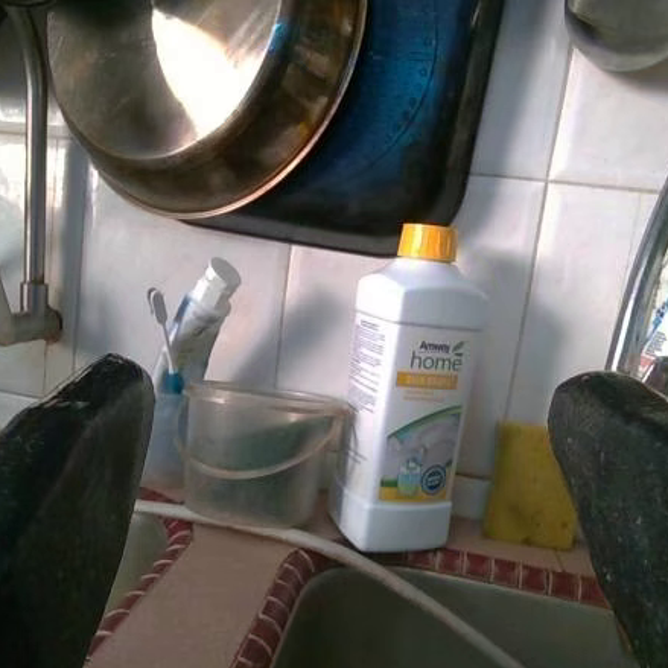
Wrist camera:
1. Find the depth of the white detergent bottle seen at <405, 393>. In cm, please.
40.7
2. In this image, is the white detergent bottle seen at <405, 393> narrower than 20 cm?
Yes
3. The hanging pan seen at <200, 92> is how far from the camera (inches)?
16.5
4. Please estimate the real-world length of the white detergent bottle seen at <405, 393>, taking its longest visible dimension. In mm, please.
225
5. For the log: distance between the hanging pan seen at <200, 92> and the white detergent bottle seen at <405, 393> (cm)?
25.1
